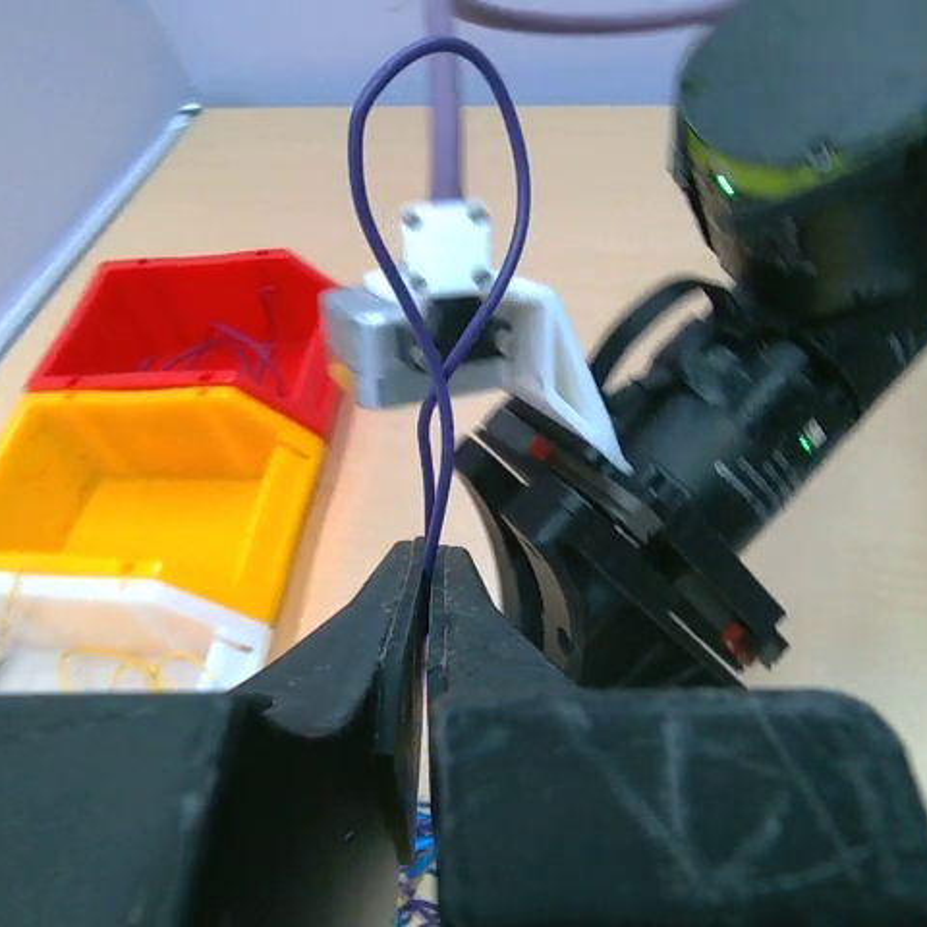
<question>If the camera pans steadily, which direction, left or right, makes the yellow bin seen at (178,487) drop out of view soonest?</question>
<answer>right</answer>
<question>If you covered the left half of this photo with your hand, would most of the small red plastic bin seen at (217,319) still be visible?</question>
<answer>no</answer>
